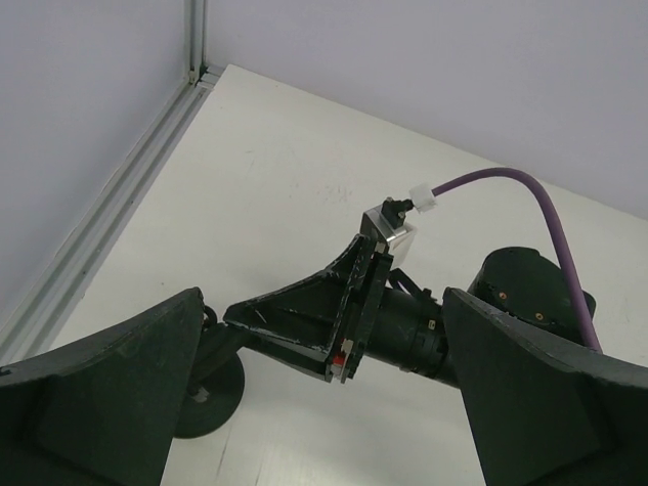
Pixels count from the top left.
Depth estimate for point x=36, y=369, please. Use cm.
about 7.5 cm
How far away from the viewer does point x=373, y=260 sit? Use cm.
about 29.0 cm
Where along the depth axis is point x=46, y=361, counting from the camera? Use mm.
about 81 mm
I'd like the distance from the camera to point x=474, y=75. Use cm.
about 71.4 cm
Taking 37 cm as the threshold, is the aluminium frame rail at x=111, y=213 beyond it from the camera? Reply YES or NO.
YES
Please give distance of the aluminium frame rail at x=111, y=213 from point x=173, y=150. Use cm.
about 13.5 cm
